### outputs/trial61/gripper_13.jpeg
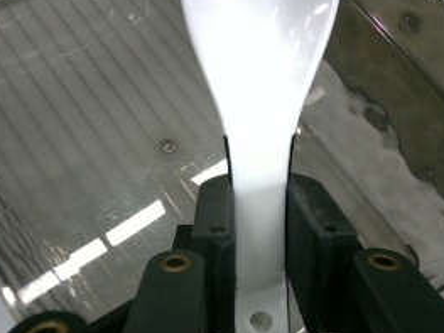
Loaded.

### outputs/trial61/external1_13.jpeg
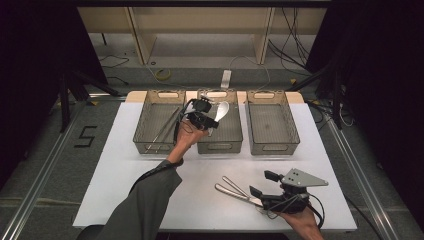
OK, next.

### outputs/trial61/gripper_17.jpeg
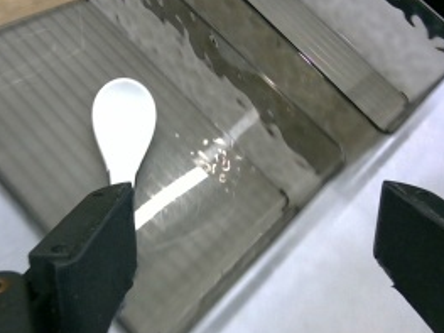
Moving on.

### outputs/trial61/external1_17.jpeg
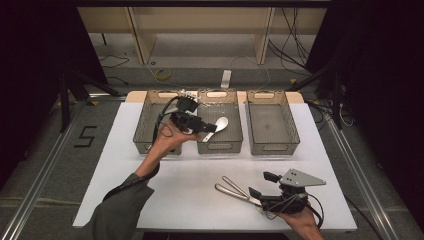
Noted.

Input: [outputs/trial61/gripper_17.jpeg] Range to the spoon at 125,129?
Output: 0.254 m
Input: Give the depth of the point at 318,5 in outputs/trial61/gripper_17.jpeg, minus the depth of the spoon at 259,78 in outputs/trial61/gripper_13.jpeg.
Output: 0.297 m
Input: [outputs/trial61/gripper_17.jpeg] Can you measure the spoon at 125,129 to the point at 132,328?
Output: 0.128 m
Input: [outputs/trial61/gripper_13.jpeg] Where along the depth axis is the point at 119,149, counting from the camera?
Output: 0.183 m
